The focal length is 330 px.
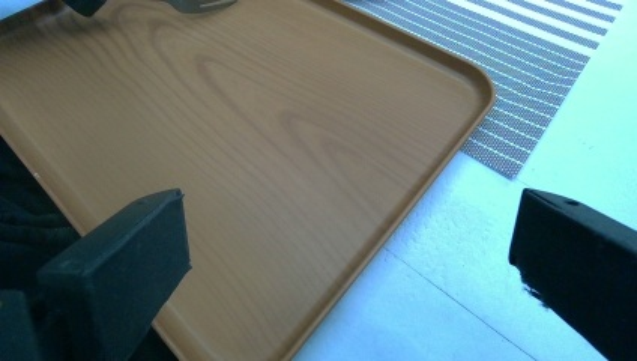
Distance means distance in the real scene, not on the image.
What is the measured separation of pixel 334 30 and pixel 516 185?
0.190 meters

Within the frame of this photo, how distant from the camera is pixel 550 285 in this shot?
0.080 meters

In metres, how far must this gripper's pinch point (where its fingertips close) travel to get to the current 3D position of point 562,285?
0.063

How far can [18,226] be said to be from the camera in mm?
198

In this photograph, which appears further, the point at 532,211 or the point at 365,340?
the point at 365,340

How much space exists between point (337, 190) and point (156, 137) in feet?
0.437

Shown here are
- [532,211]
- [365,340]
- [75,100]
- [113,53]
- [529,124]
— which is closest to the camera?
[532,211]

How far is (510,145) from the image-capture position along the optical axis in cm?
22.1

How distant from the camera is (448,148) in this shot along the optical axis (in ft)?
0.712

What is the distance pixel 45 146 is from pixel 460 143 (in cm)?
28.3

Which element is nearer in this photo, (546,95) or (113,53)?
(546,95)

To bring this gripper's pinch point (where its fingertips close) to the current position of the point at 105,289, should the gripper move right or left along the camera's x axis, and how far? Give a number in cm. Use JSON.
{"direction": "left", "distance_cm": 4.6}

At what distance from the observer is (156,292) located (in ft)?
0.242

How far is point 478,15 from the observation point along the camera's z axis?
0.294m

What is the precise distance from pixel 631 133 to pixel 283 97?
0.247 metres

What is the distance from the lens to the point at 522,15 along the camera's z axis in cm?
29.5

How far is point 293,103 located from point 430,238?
0.134 meters

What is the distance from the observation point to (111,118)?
240 millimetres

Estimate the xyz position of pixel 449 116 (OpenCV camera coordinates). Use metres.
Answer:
(0.094, -0.045, 0.231)

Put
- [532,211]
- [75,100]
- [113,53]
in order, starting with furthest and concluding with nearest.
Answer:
[113,53]
[75,100]
[532,211]

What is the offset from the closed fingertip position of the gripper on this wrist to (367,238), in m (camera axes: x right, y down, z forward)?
(0.019, 0.027, 0.075)

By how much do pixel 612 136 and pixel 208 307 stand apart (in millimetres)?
283

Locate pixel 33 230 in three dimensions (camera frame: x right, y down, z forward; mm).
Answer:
(-173, 31, 197)

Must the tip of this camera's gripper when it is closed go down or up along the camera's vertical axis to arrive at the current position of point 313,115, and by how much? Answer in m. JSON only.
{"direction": "up", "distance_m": 0.053}

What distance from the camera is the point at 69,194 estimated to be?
0.676 feet

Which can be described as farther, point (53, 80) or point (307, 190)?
point (53, 80)

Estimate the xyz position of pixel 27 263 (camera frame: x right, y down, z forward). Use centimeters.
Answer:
(-16.7, 4.8, 18.7)
